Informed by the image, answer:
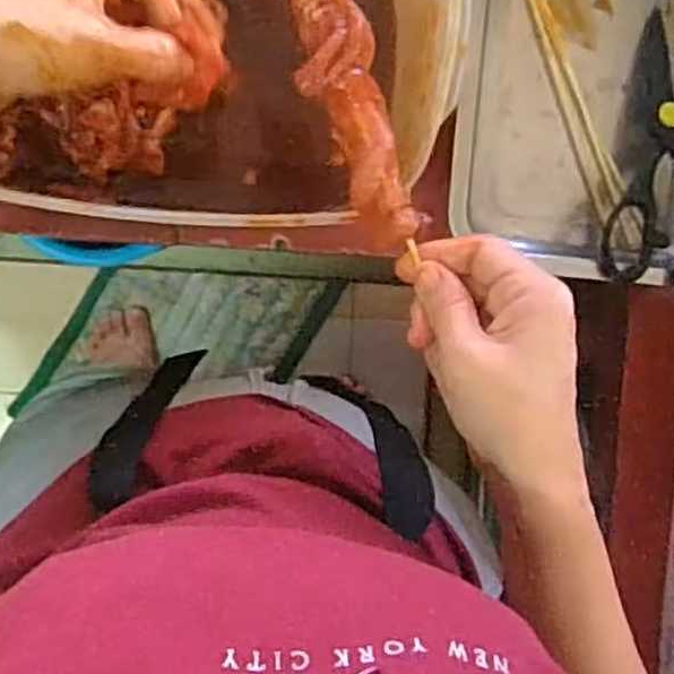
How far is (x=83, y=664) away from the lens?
0.23 meters

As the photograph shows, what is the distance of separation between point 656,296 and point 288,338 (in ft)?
2.59

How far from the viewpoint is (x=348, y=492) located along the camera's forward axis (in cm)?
42.5

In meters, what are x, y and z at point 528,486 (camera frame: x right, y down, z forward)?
(0.083, 0.066, 0.352)

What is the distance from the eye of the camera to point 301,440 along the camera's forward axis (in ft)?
1.44

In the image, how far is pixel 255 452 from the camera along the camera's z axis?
0.43 metres

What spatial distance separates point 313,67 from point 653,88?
276mm

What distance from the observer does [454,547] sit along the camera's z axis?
1.520 feet

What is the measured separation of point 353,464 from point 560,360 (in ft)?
0.44

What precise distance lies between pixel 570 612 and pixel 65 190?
14.32 inches

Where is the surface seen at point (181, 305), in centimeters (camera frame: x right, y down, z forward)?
(-24.5, -4.7, 129.8)

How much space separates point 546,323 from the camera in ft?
1.17

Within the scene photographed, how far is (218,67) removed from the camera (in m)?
0.42

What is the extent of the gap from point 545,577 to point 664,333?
0.950ft

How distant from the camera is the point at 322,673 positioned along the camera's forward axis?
0.826 feet

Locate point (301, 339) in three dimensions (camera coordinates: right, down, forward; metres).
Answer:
(-0.057, 0.007, 1.317)

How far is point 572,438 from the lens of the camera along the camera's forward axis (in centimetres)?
36.0
